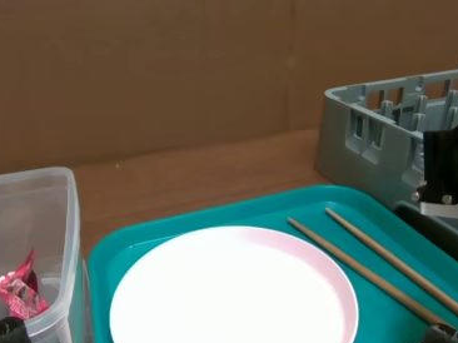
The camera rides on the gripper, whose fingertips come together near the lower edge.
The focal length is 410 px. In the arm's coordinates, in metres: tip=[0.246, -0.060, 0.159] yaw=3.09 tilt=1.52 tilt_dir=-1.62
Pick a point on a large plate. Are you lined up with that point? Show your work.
Large plate: at (232, 314)
Spot straight below the gripper: below the picture
Error right in the picture ≈ 0.000 m
Error up in the picture ≈ 0.164 m
Picture right, in the arm's axes = (cos(yaw), sin(yaw)) = (cos(3.09), sin(3.09)) = (-0.999, 0.052)
Picture up, in the arm's axes = (-sin(yaw), cos(yaw)) = (-0.052, -0.999)
Move = error right × picture right + error up × picture up = 0.000 × (-0.999, 0.052) + 0.164 × (-0.052, -0.999) = (-0.009, -0.164) m
Target = tip + move = (0.246, -0.060) + (-0.009, -0.164) = (0.237, -0.224) m
Distance to move = √((-0.009)² + (-0.164)²) = 0.164 m
Lined up (within 0.02 m)? 0.164 ≥ 0.02, so no
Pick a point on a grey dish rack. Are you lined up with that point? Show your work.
Grey dish rack: at (374, 128)
Spot straight below the gripper: below the picture
Error right in the picture ≈ 0.156 m
Error up in the picture ≈ 0.351 m
Picture right, in the arm's axes = (cos(yaw), sin(yaw)) = (cos(3.09), sin(3.09)) = (-0.999, 0.052)
Picture up, in the arm's axes = (-sin(yaw), cos(yaw)) = (-0.052, -0.999)
Move = error right × picture right + error up × picture up = 0.156 × (-0.999, 0.052) + 0.351 × (-0.052, -0.999) = (-0.174, -0.343) m
Target = tip + move = (0.246, -0.060) + (-0.174, -0.343) = (0.072, -0.403) m
Distance to move = √((-0.174)² + (-0.343)²) = 0.385 m
Lined up (within 0.02 m)? 0.385 ≥ 0.02, so no
